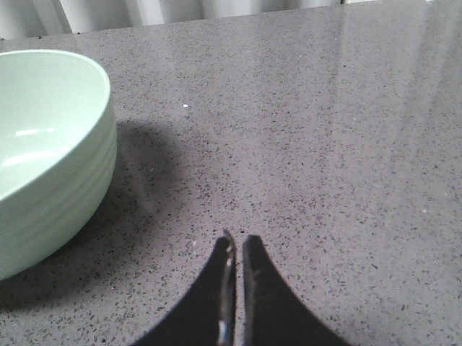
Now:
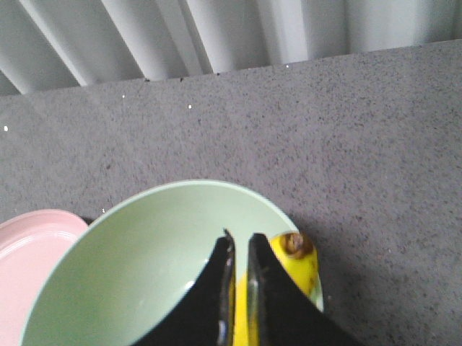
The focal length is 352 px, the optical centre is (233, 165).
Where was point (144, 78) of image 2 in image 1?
[0, 37]
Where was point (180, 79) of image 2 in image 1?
[38, 37]
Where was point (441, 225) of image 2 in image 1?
[249, 114]
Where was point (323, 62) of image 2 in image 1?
[176, 24]
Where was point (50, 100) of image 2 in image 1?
out of view
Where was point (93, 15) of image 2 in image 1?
out of view
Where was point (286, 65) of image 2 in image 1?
[145, 27]
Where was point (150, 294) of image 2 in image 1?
out of view
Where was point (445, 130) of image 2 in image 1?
[262, 61]
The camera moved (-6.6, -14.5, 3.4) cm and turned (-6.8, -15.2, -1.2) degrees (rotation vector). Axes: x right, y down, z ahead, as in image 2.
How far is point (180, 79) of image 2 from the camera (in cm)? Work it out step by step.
Match in image 1: (38, 37)
Lens distortion: small
Without the rotation = (38, 37) rotated by (6.8, 15.2, 1.2) degrees = (143, 0)
Shift in y = 0 − 79 = -79 px
Pixels from centre = 0 − 165 = -165 px
Depth = (focal length × move down − pixels from centre × move ahead) / shift = (352 × (-14.5) − (-165) × 3.4) / (-79) = (-5104 − (-561)) / (-79) = -4543 / (-79) = 57.5 cm
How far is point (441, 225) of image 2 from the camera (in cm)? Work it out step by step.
Match in image 1: (249, 114)
Lens distortion: small
Without the rotation = (249, 114) rotated by (6.8, 15.2, 1.2) degrees = (349, 68)
Shift in y = 68 − 225 = -157 px
Pixels from centre = 68 − 165 = -97 px
Depth = (focal length × move down − pixels from centre × move ahead) / shift = (352 × (-14.5) − (-97) × 3.4) / (-157) = (-5104 − (-329.8)) / (-157) = -4774.2 / (-157) = 30.4 cm
